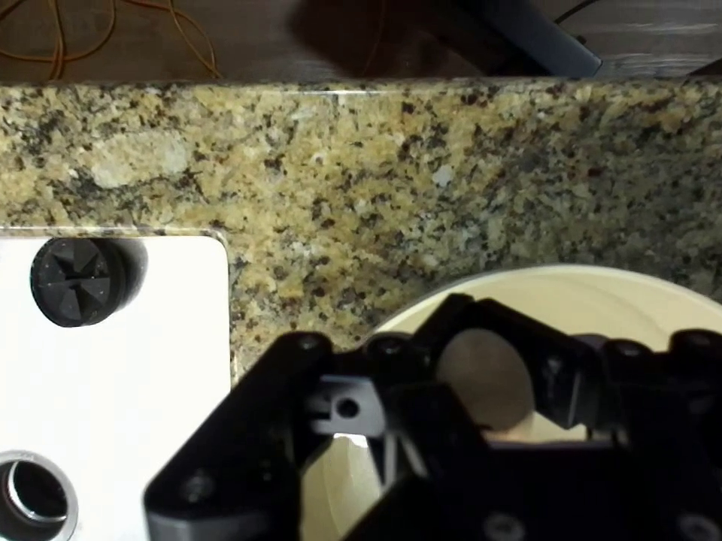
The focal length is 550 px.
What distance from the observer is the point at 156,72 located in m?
1.185

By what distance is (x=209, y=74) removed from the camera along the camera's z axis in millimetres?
1177

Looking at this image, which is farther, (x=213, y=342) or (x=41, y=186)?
(x=213, y=342)

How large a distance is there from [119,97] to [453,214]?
0.698 feet

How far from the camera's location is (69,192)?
344mm

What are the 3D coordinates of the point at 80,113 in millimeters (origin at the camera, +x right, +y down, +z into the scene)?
(-170, -96, 338)

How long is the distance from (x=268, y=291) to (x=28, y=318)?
31.9 cm

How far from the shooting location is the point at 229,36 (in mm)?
1169

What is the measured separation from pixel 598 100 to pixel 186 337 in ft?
1.300

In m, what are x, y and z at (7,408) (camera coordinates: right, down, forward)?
(-0.344, 0.135, 0.543)

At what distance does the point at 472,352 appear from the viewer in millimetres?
130

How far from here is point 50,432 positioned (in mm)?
544

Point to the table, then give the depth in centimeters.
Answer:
[337, 173], 33.2 centimeters

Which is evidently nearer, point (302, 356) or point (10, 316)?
point (302, 356)

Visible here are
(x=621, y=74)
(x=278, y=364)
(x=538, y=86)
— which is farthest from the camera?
(x=621, y=74)

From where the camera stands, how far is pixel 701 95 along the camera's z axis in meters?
0.313

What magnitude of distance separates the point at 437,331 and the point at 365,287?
8.08 inches

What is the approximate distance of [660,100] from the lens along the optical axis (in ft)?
1.032
